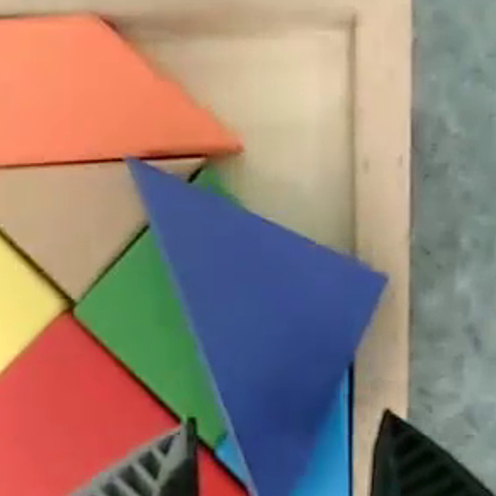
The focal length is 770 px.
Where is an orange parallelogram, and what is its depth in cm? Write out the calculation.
Position in the image: (26, 90)
Edges: (30, 17), (36, 165)
Apparent size = sqrt((36 - 30)**2 + (165 - 17)**2) = 148 px
Physical size ~ 2.6 cm
Depth = focal length * physical size / apparent size = 770 * 2.6 / 148 = 13.5 cm
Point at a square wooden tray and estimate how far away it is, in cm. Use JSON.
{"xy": [384, 121], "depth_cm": 13.6}
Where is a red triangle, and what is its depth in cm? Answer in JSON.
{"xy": [33, 462], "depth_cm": 14.0}
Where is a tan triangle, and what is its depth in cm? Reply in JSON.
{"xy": [50, 216], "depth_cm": 13.7}
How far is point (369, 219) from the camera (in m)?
0.137
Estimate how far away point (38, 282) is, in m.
0.138
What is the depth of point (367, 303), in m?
0.131
